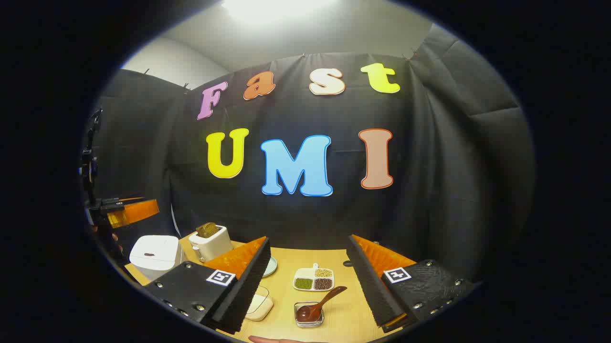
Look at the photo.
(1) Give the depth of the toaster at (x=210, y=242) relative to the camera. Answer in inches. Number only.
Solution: 20.8
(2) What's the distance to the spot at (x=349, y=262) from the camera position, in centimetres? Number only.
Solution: 58.9
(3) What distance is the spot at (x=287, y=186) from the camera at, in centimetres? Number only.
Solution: 73.2
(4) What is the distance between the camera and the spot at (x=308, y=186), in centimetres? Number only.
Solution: 70.8
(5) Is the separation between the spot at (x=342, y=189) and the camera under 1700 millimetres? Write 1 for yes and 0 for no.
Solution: 1
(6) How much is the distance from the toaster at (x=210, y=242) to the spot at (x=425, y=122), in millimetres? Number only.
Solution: 1204
